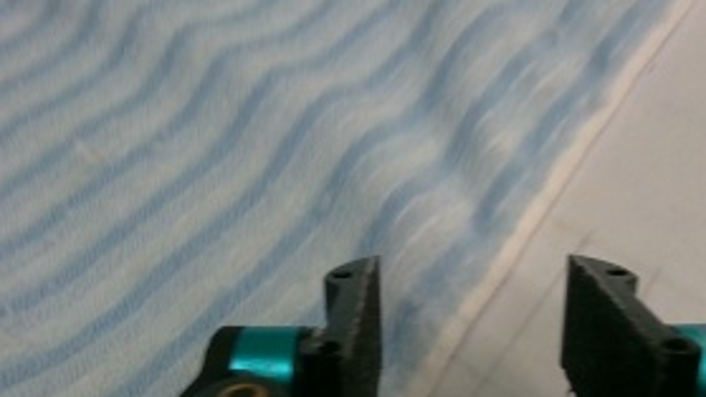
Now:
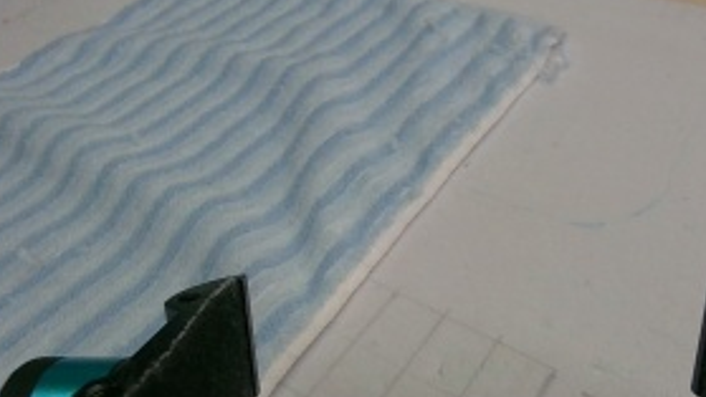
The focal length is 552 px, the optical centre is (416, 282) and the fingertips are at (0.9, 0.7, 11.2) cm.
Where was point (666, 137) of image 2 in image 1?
out of view
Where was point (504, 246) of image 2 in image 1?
out of view
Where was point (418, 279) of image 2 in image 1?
[613, 221]
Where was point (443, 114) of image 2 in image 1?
out of view
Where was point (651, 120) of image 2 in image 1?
out of view
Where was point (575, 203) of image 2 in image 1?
out of view
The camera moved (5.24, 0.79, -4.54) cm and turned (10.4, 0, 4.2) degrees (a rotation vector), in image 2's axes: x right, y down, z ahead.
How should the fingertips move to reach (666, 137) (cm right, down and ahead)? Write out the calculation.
Same point in image 1: out of view, so can't triangulate
Depth ≈ 23.6 cm
Right of the camera = (x − centre x) × depth ÷ focal length = (666 − 416) × 23.6 ÷ 552 = 10.7 cm
Down from the camera = (y − centre y) × depth ÷ focal length = (137 − 282) × 23.6 ÷ 552 = -6.2 cm
From the fingertips = (right, down, depth) − fingertips = (10.7, -6.2, 23.6) − (0.9, 0.7, 11.2) = (9.8, -6.9, 12.4) cm
Between the fingers? no
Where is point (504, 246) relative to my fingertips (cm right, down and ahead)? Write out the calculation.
Same point in image 1: out of view, so can't triangulate
Depth ≈ 20.1 cm
Right of the camera = (x − centre x) × depth ÷ focal length = (504 − 416) × 20.1 ÷ 552 = 3.2 cm
Down from the camera = (y − centre y) × depth ÷ focal length = (246 − 282) × 20.1 ÷ 552 = -1.3 cm
From the fingertips = (right, down, depth) − fingertips = (3.2, -1.3, 20.1) − (0.9, 0.7, 11.2) = (2.3, -2.0, 8.9) cm
Between the fingers? no
